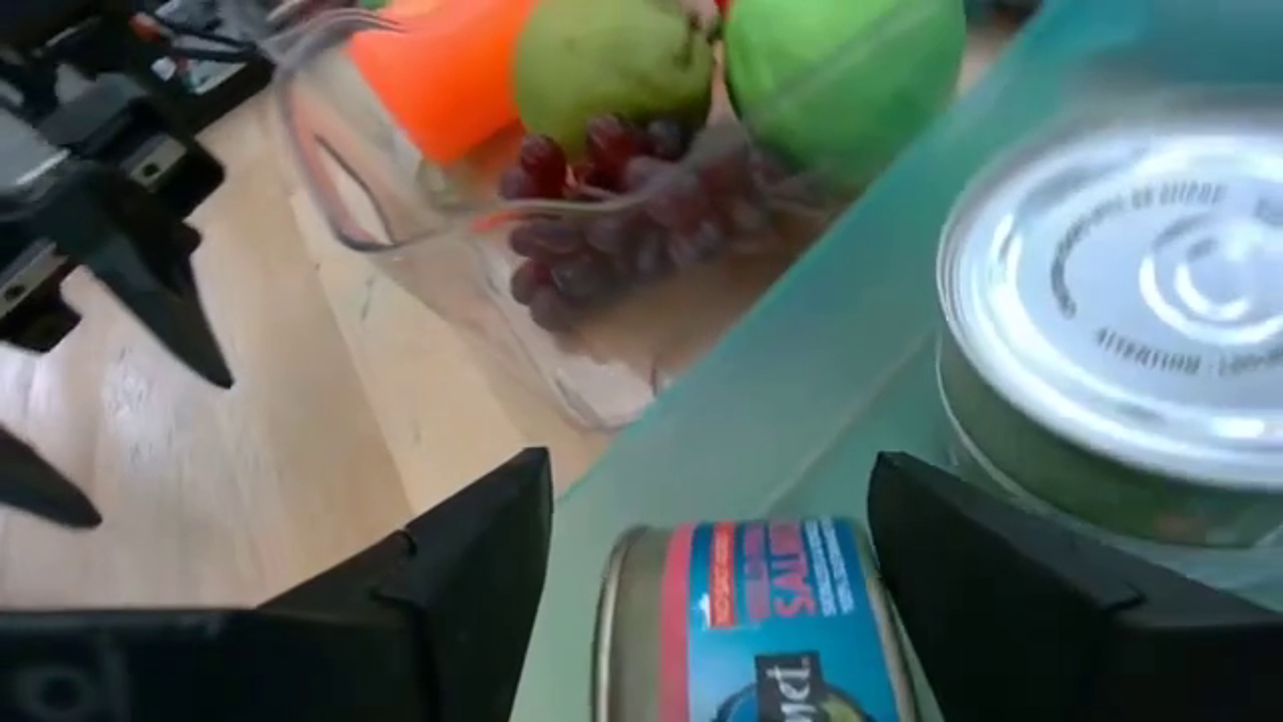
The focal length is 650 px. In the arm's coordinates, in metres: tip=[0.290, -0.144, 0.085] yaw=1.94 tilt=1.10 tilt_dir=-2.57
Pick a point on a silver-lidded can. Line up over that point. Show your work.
Silver-lidded can: at (1123, 301)
Spot straight below the gripper: (799, 630)
Error right in the picture ≈ 0.070 m
Error up in the picture ≈ 0.018 m
Picture right, in the arm's axes = (cos(yaw), sin(yaw)) = (cos(1.94), sin(1.94)) = (-0.361, 0.933)
Picture up, in the arm's axes = (-sin(yaw), cos(yaw)) = (-0.933, -0.361)
Move = error right × picture right + error up × picture up = 0.070 × (-0.361, 0.933) + 0.018 × (-0.933, -0.361) = (-0.042, 0.059) m
Goal = tip + move = (0.290, -0.144) + (-0.042, 0.059) = (0.248, -0.085) m
Length of the move = √((-0.042)² + 0.059²) = 0.072 m
Already lined up (within 0.02 m)? 0.072 ≥ 0.02, so no
